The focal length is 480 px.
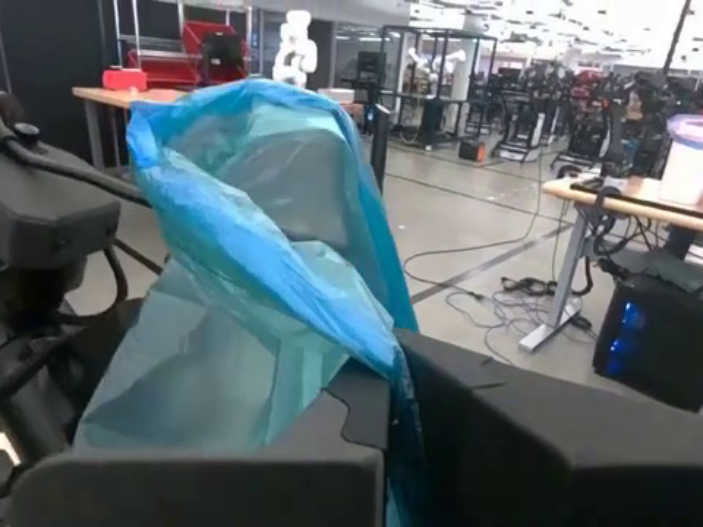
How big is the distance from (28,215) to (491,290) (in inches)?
118.34

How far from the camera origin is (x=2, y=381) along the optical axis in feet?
0.751

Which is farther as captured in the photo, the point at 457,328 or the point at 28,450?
the point at 457,328

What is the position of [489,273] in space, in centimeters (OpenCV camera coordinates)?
(94.2, 6.5, 325.2)

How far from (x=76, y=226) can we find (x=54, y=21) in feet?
14.987

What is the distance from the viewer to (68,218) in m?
0.215

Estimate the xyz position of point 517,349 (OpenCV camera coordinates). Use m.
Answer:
(0.849, 0.438, 2.436)

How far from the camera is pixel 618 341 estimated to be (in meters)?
2.182

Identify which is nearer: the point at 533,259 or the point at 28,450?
the point at 28,450

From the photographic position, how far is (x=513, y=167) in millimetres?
5744

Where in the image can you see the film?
(261, 278)

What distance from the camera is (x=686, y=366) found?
6.656ft

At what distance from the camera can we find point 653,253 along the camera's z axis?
2.259 metres

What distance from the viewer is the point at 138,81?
3363mm

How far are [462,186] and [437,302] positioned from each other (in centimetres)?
267.7

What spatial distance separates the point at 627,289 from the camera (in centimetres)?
211.9

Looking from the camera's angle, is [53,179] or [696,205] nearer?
[53,179]

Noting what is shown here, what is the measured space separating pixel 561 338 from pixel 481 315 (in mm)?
435
